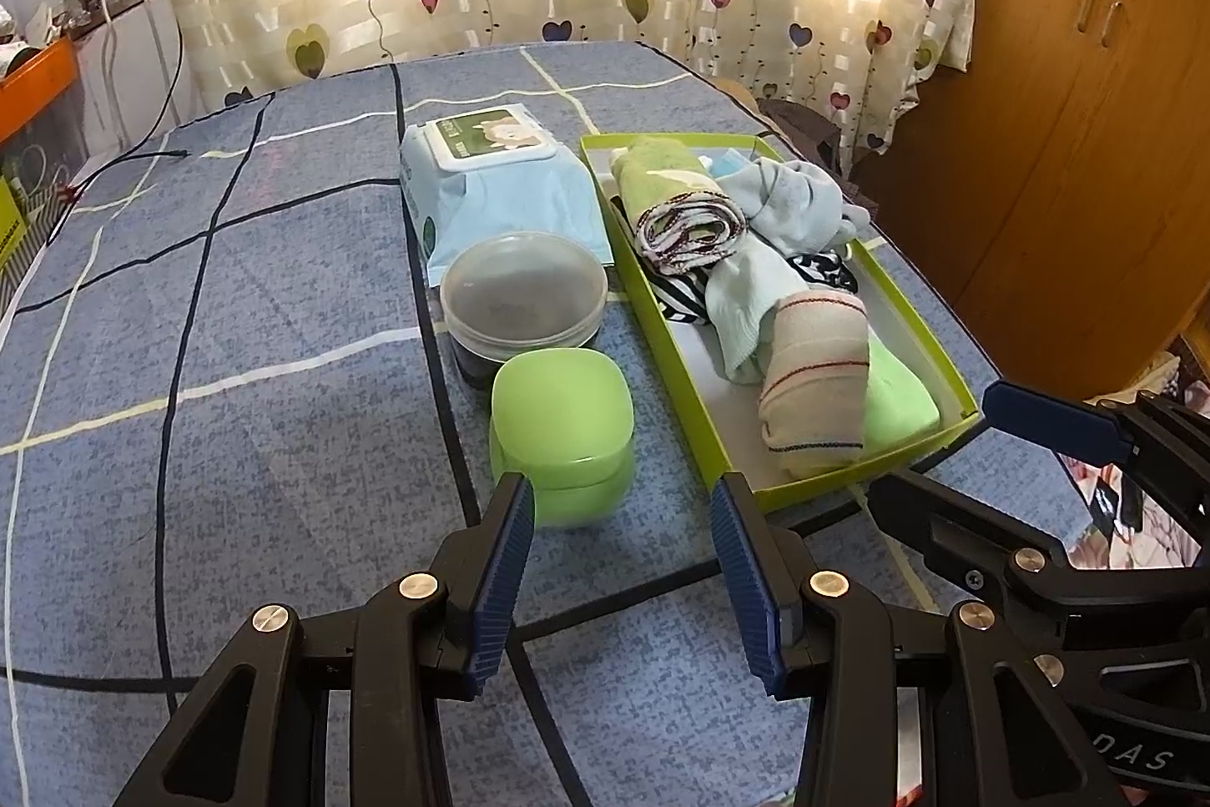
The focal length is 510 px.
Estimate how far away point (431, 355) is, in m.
0.247
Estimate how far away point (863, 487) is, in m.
0.225
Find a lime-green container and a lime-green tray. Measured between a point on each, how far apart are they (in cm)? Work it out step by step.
Lime-green container: pixel (562, 412), depth ≈ 16.8 cm
Lime-green tray: pixel (956, 404), depth ≈ 23.5 cm
Difference across the image ≈ 20.3 cm
Depth difference = 23.5 − 16.8 = 6.7 cm
Total distance = √(difference across the image² + depth difference²) = √(20.3² + 6.7²) = 21.4 cm
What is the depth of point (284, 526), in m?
0.181
